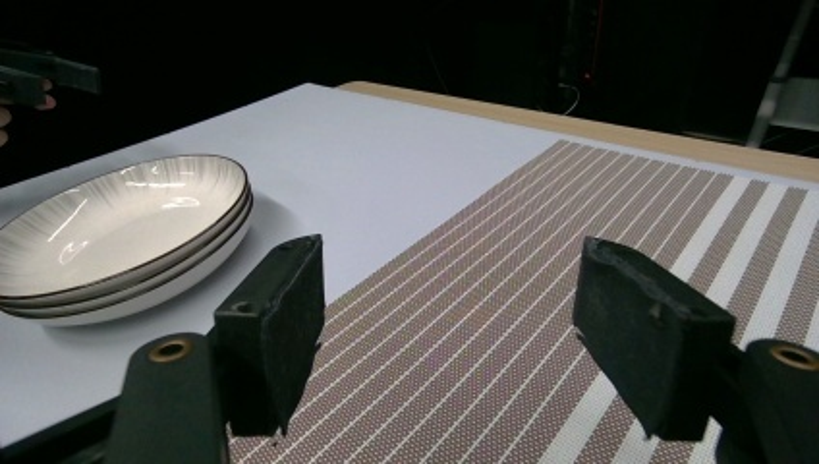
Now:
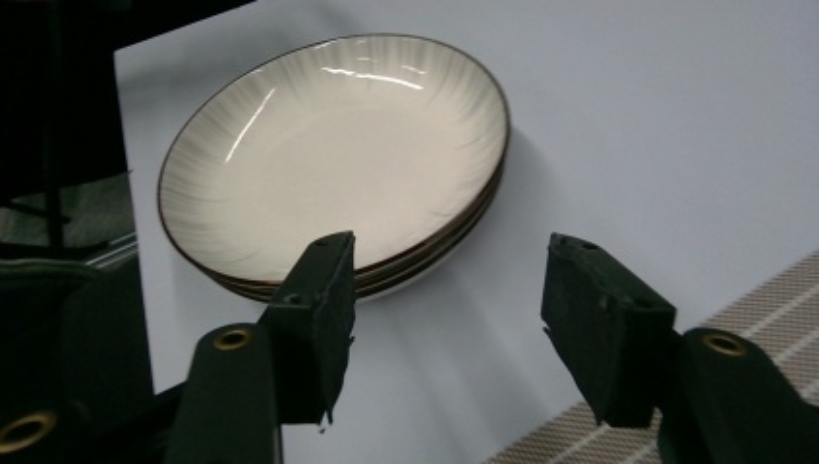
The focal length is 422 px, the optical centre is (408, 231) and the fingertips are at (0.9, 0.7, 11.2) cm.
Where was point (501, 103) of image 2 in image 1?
[244, 178]
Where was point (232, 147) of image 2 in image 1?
[47, 241]
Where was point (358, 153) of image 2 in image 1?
[158, 233]
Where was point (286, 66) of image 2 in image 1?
[100, 186]
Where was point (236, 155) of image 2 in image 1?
[50, 246]
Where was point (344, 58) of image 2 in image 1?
[148, 176]
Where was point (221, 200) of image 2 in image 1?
[33, 273]
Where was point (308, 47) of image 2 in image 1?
[116, 171]
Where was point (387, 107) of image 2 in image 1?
[182, 203]
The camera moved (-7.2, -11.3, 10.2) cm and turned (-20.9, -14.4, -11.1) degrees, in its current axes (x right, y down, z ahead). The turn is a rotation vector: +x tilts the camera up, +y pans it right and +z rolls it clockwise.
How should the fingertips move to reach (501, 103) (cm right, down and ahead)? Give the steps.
In image 1: (244, 178)
Lens distortion: small
Without the rotation = (244, 178) rotated by (20.9, 14.4, 11.1) degrees = (374, -8)
Parallax in x = 374 - 501 = -127 px
Pixels from centre = 374 - 408 = -34 px
Depth = (focal length * move right - pixels from centre * move ahead) / parallax = (422 * (-7.2) - (-34) * 10.2) / (-127) = (-3038.4 - (-346.8)) / (-127) = -2691.6 / (-127) = 21.2 cm
Right of the camera = (x - centre x) * depth / focal length = (501 - 408) * 21.2 / 422 = 4.7 cm
Down from the camera = (y - centre y) * depth / focal length = (103 - 231) * 21.2 / 422 = -6.4 cm
Offset = (right, down, depth) - fingertips = (4.7, -6.4, 21.2) - (0.9, 0.7, 11.2) = (3.8, -7.1, 10.0) cm
If I closed now, would that point be between the fingertips? no
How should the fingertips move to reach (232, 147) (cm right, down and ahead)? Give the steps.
In image 1: (47, 241)
Lens distortion: small
Without the rotation = (47, 241) rotated by (20.9, 14.4, 11.1) degrees = (199, 36)
Parallax in y = 36 - 147 = -111 px
Pixels from centre = 36 - 231 = -195 px
Depth = (focal length * move down - pixels from centre * move ahead) / parallax = (422 * (-11.3) - (-195) * 10.2) / (-111) = (-4768.6 - (-1989)) / (-111) = -2779.6 / (-111) = 25.0 cm
Right of the camera = (x - centre x) * depth / focal length = (232 - 408) * 25.0 / 422 = -10.4 cm
Down from the camera = (y - centre y) * depth / focal length = (147 - 231) * 25.0 / 422 = -5.0 cm
Offset = (right, down, depth) - fingertips = (-10.4, -5.0, 25.0) - (0.9, 0.7, 11.2) = (-11.3, -5.7, 13.8) cm
If I closed now, would that point be between the fingertips? no
